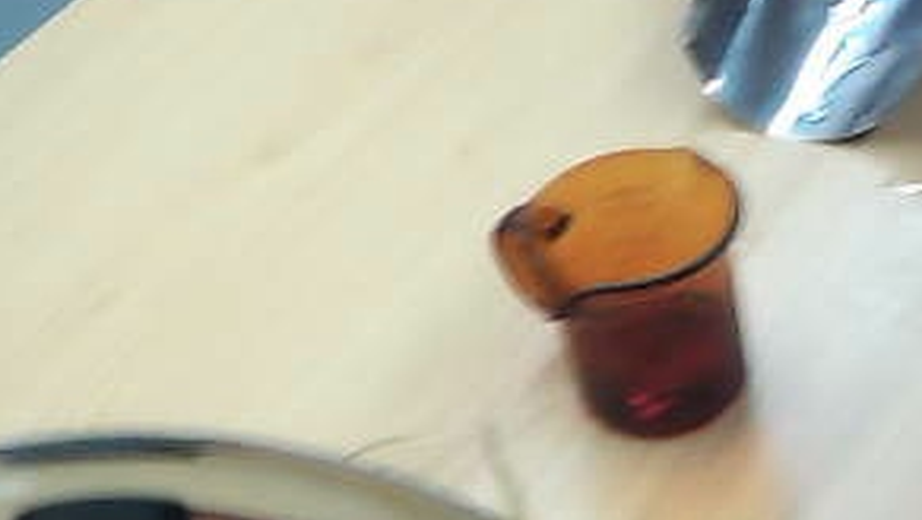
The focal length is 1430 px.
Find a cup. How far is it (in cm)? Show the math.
Location: (619, 252)
Endpoints: (580, 165), (727, 402)
Apparent size = √((727 - 580)² + (402 - 165)²) = 279 px
True size ≈ 7.7 cm
Depth = focal length × true size / apparent size = 1430 × 7.7 / 279 = 39.5 cm
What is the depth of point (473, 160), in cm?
52.1
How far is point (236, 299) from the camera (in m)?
0.506
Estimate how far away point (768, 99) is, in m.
0.483
